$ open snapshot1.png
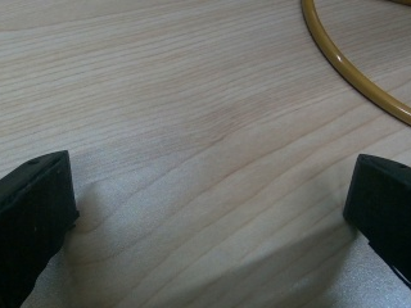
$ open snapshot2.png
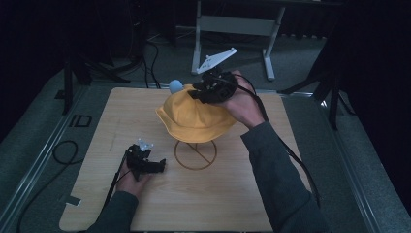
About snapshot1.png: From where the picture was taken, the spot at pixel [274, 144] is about 12.5 cm away.
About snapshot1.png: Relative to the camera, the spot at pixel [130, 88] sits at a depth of 13.0 cm.
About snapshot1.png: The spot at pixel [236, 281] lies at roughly 10.2 cm from the camera.
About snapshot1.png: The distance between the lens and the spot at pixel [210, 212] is 11.1 cm.
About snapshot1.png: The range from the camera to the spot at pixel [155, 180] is 11.4 cm.
